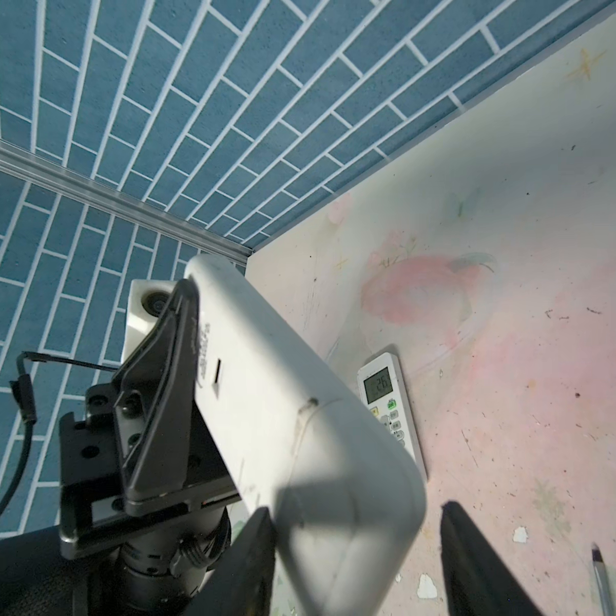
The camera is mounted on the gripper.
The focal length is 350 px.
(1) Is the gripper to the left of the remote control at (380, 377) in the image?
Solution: yes
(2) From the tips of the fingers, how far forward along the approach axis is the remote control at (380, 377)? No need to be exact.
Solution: about 25 centimetres
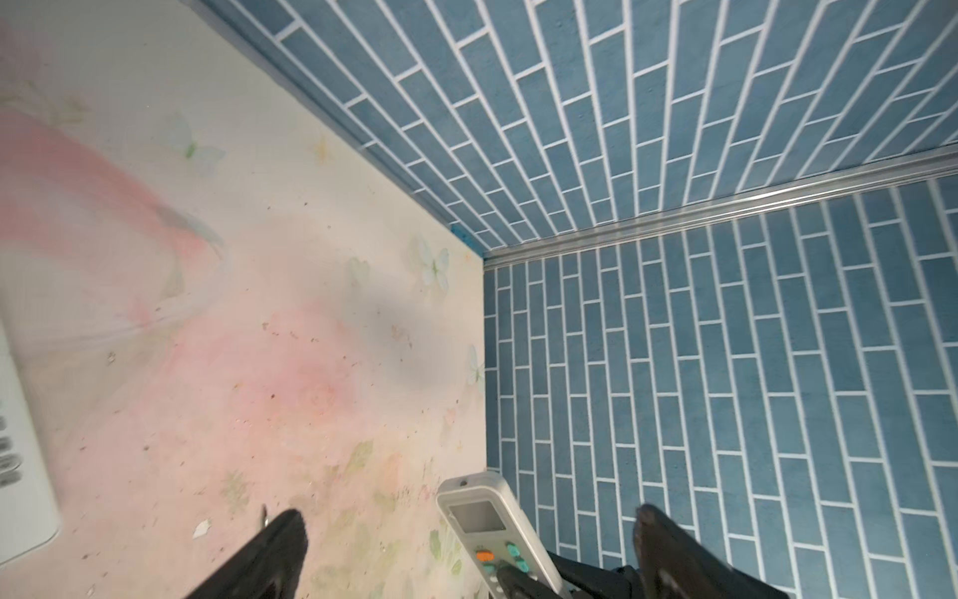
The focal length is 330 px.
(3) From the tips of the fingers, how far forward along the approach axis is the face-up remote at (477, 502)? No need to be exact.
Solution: about 8 centimetres
